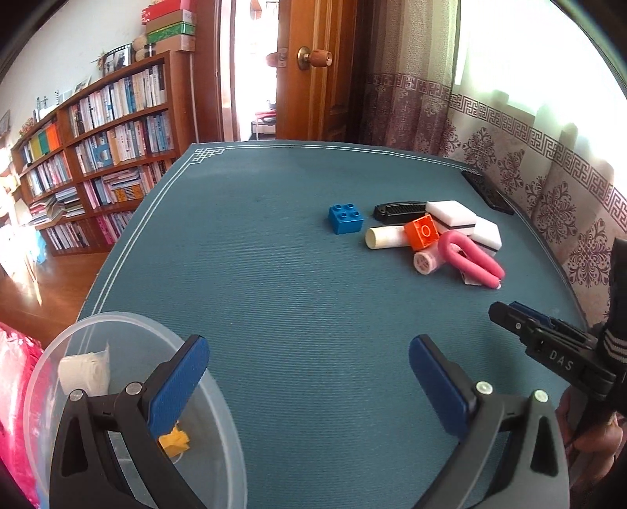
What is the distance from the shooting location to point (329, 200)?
1.078 ft

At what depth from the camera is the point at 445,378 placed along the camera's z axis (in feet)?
0.233

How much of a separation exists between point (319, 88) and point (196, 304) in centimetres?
70.6

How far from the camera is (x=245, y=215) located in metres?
0.298

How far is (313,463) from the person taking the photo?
0.403ft

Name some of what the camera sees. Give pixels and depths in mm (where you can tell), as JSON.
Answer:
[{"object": "yellow scrap", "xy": [175, 441], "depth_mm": 103}, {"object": "small white roll", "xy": [426, 264], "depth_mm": 235}, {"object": "white wad", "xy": [85, 372]}]

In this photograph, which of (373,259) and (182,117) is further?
(182,117)

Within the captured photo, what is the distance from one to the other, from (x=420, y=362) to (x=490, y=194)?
0.509 metres

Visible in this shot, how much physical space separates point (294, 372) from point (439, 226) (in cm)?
22.7

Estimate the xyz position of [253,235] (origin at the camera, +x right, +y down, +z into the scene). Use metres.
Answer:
(-0.065, -0.038, 0.273)

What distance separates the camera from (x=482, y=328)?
0.648ft

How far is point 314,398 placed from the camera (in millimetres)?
157

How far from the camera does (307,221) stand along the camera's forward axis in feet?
0.963

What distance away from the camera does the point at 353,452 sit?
0.129 m

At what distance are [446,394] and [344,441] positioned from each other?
10.4 centimetres

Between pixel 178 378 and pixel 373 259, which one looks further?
pixel 373 259

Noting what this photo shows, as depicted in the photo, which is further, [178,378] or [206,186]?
[206,186]

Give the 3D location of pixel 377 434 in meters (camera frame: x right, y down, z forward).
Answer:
(0.049, 0.120, 0.138)
